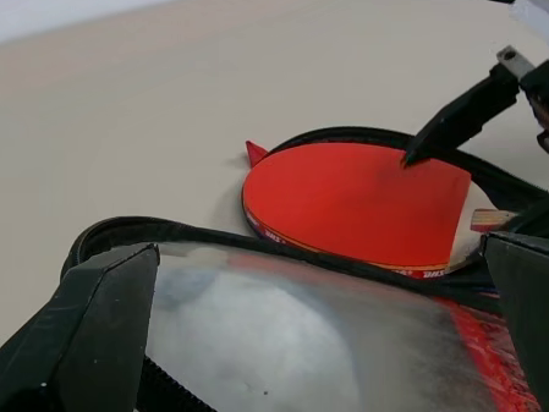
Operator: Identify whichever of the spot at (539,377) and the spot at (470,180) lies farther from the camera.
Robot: spot at (470,180)
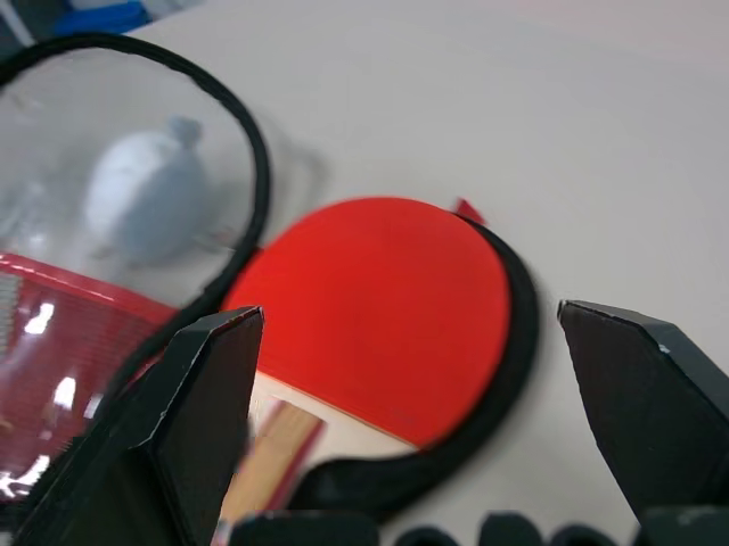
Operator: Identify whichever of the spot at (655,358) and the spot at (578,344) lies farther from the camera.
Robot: spot at (578,344)
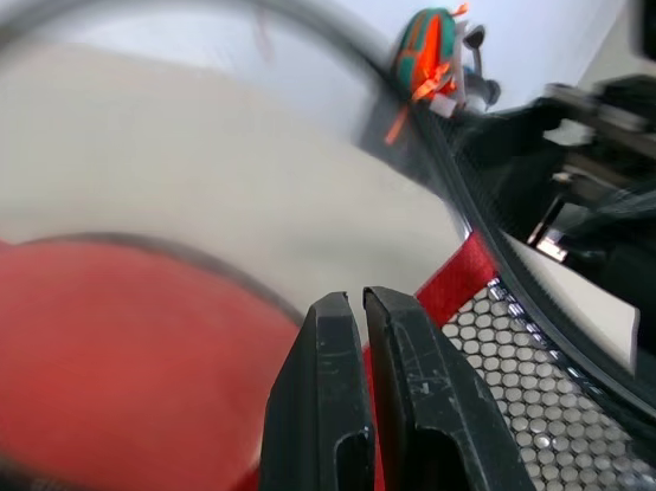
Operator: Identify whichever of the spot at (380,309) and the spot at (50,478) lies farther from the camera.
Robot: spot at (50,478)
